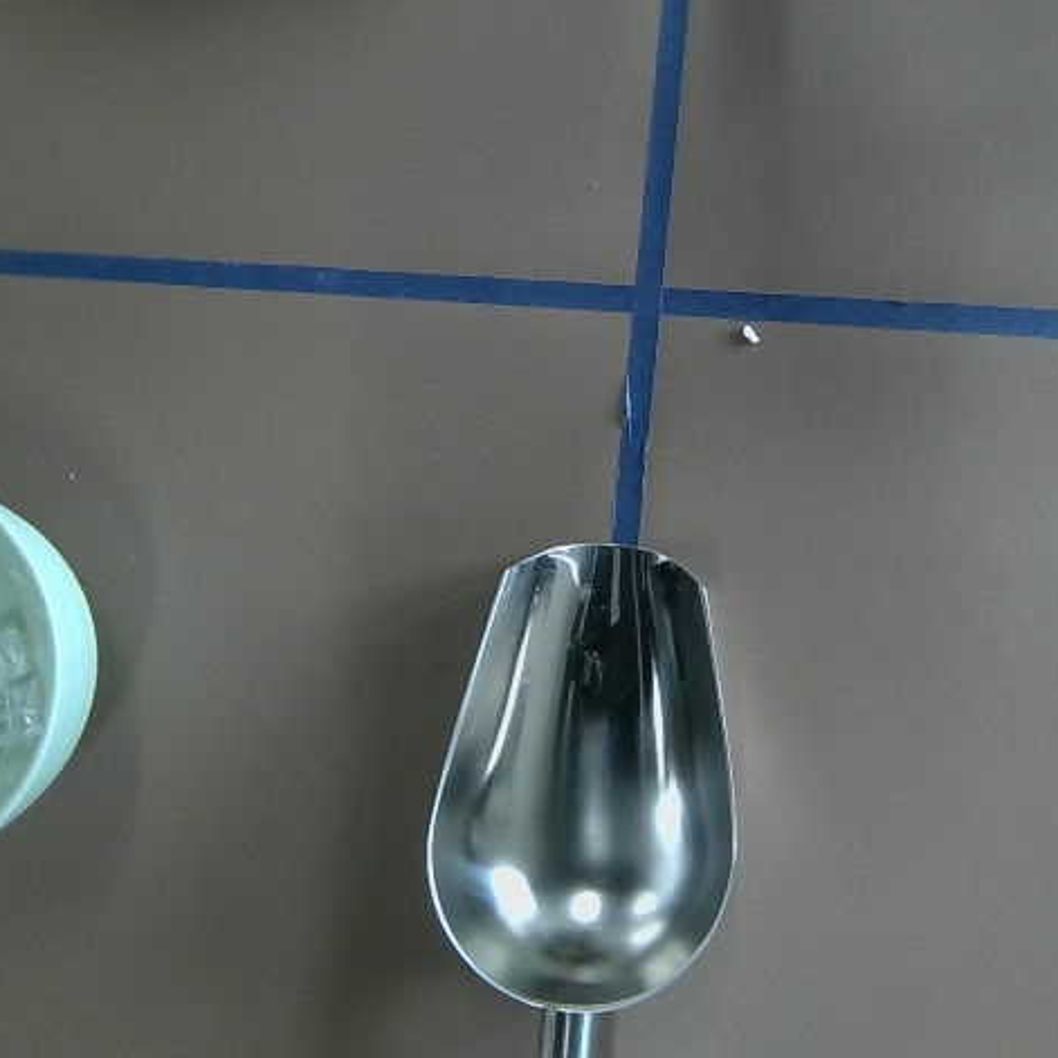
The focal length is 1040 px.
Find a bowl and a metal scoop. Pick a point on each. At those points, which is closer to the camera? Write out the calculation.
Bowl: at (16, 596), depth ~ 38.6 cm
Metal scoop: at (580, 832), depth ~ 34.0 cm
Comparison: 34.0 < 38.6
Closer: metal scoop
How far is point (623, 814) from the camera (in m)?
0.341
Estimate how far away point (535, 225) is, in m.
0.382
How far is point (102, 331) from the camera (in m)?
0.397
